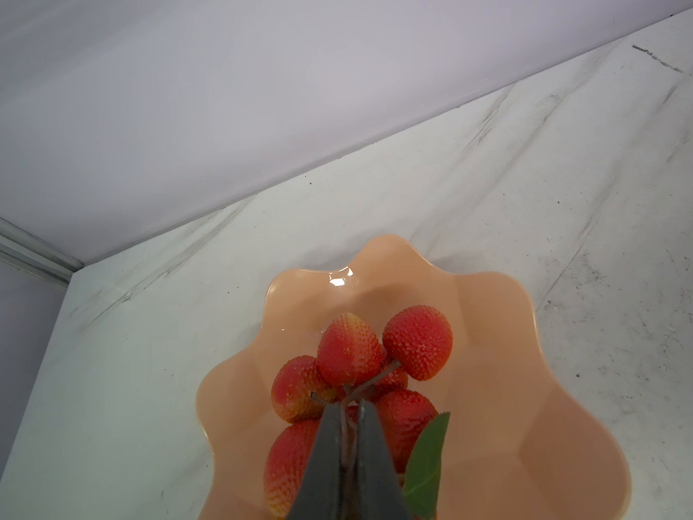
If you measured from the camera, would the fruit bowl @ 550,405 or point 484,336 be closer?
fruit bowl @ 550,405
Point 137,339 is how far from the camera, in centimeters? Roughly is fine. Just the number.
36
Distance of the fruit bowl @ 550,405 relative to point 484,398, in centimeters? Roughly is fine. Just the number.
4
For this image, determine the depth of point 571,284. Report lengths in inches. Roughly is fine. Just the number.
10
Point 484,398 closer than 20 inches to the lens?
yes
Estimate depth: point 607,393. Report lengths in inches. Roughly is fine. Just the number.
8
